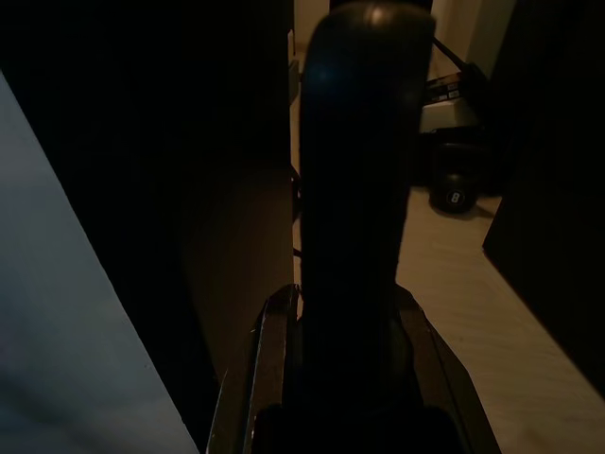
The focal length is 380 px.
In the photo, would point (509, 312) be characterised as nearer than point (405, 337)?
No

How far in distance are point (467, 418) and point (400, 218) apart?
3.7 cm

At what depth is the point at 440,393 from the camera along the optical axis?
0.068m

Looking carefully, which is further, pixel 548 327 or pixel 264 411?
pixel 548 327

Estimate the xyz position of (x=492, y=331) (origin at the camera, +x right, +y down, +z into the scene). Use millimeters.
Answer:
(442, 253, 880)

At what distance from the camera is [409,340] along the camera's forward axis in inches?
2.97

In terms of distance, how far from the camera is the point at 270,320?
0.082 m

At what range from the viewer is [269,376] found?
2.76 inches

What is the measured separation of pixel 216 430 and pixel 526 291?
1.039m

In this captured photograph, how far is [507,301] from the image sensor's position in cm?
94.4

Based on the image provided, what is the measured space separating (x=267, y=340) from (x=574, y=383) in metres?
0.993

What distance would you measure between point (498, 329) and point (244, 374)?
962 mm

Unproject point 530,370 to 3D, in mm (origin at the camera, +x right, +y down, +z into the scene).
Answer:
(496, 321, 823)

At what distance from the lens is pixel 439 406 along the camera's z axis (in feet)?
0.217

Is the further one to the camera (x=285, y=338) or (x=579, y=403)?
(x=579, y=403)

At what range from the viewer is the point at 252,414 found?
65 mm

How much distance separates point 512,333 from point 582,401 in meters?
0.173

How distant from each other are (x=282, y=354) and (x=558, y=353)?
1006 mm

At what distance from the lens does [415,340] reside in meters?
0.076

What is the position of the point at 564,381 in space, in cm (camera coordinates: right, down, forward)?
(56.2, 34.2, 81.4)

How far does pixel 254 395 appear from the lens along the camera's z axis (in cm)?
6.8
